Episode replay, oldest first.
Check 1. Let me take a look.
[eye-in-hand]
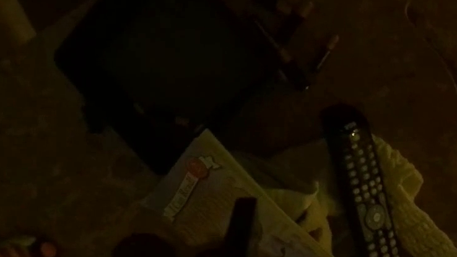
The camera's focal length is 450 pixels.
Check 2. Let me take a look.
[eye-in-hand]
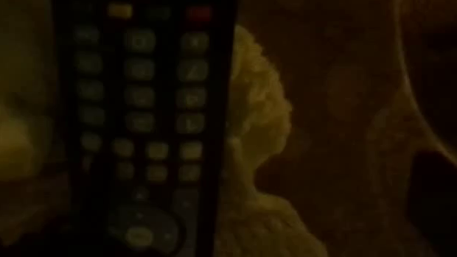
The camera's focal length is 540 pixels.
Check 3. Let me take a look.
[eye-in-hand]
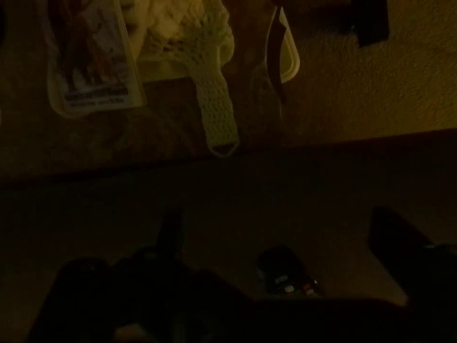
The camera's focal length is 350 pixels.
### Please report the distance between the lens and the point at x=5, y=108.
Around 50.9 centimetres

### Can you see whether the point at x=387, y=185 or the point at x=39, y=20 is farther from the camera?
The point at x=39, y=20

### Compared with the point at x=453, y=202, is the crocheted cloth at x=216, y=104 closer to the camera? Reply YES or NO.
NO

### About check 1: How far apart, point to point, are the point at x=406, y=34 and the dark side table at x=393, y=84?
Around 5.1 centimetres

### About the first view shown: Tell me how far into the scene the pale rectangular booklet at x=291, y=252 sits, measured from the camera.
Around 43.1 centimetres

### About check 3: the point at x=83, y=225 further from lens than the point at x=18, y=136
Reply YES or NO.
NO

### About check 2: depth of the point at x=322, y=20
Around 17.9 centimetres

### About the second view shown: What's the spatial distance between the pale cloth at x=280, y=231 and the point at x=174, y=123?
Around 8.0 centimetres

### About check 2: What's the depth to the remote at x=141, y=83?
Around 14.3 centimetres

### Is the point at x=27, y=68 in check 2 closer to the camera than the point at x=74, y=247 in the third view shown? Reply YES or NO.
YES

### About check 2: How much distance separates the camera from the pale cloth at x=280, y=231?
Around 21.1 centimetres

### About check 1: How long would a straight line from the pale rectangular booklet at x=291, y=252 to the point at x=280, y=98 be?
Around 16.3 centimetres

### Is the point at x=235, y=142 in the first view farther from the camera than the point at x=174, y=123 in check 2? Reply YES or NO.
YES

